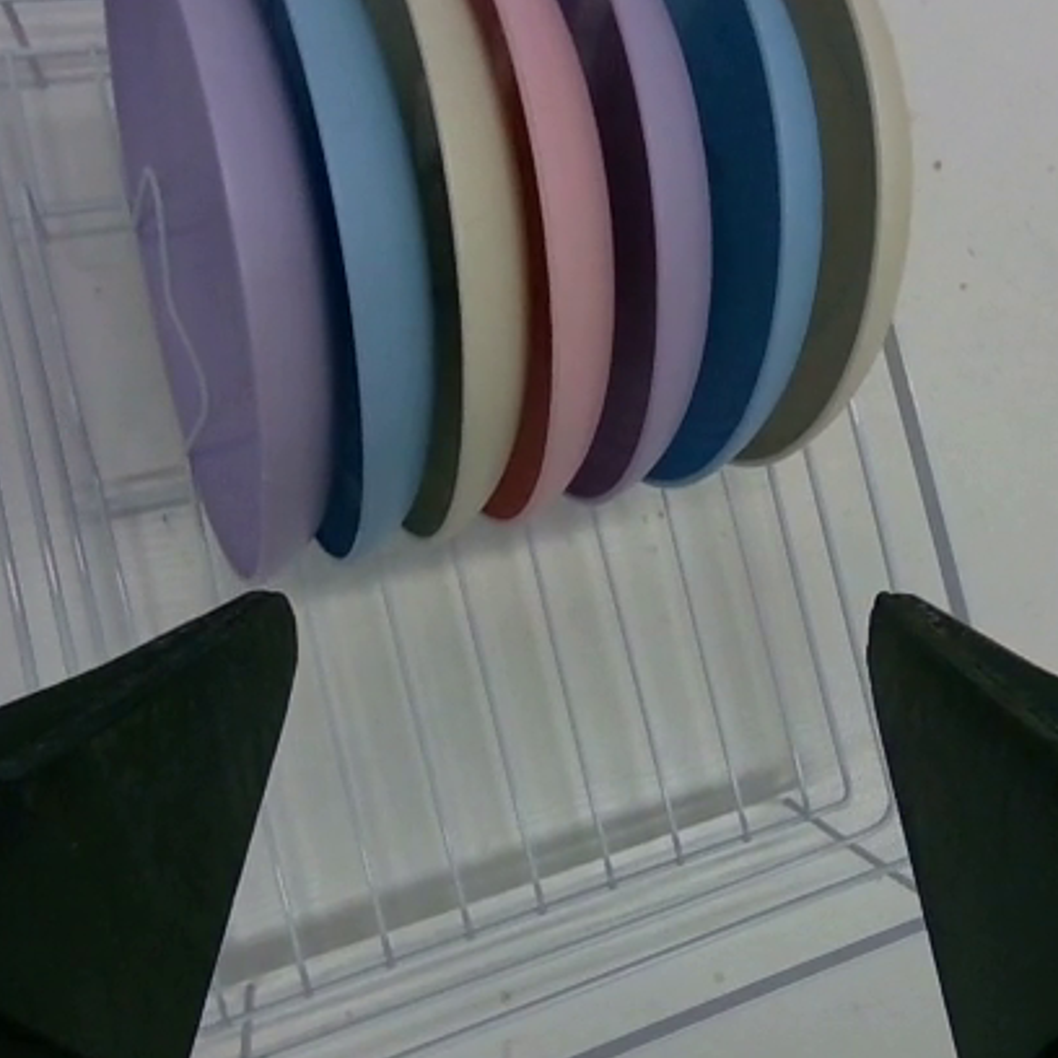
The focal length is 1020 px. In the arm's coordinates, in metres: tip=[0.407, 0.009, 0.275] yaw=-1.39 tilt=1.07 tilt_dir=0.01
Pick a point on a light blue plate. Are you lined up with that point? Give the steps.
Light blue plate: pixel (317, 24)
Where the gripper would land if lowered straight down: (402, 646)
Offset right in the picture ~ -0.041 m
Offset up in the picture ~ 0.135 m
Picture right, in the arm's axes = (cos(yaw), sin(yaw)) = (cos(-1.39), sin(-1.39)) = (0.180, -0.984)
Picture up, in the arm's axes = (-sin(yaw), cos(yaw)) = (0.984, 0.180)
Move = offset right * picture right + offset up * picture up = -0.041 * (0.180, -0.984) + 0.135 * (0.984, 0.180) = (0.125, 0.065) m
New position = tip + move = (0.407, 0.009) + (0.125, 0.065) = (0.532, 0.074) m
Distance to move = sqrt(0.125**2 + 0.065**2) = 0.141 m
Lined up (within 0.02 m)? 0.141 >= 0.02, so no
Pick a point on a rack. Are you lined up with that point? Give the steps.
Rack: pixel (584, 748)
Where the gripper would land if lowered straight down: (402, 646)
Offset right in the picture ~ 0.077 m
Offset up in the picture ~ -0.042 m
Picture right, in the arm's axes = (cos(yaw), sin(yaw)) = (cos(-1.39), sin(-1.39)) = (0.180, -0.984)
Picture up, in the arm's axes = (-sin(yaw), cos(yaw)) = (0.984, 0.180)
Move = offset right * picture right + offset up * picture up = 0.077 * (0.180, -0.984) + (-0.042) * (0.984, 0.180) = (-0.027, -0.083) m
New position = tip + move = (0.407, 0.009) + (-0.027, -0.083) = (0.380, -0.074) m
Distance to move = sqrt((-0.027)**2 + (-0.083)**2) = 0.087 m
Lined up (within 0.02 m)? 0.087 >= 0.02, so no
